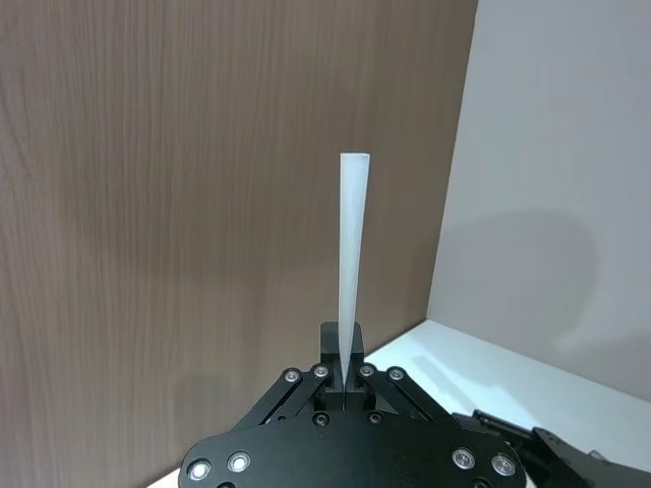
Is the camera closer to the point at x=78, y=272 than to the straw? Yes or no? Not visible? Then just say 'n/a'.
no
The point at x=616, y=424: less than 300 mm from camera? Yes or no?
no
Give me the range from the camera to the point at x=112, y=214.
around 295 mm
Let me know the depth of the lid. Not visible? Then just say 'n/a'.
n/a
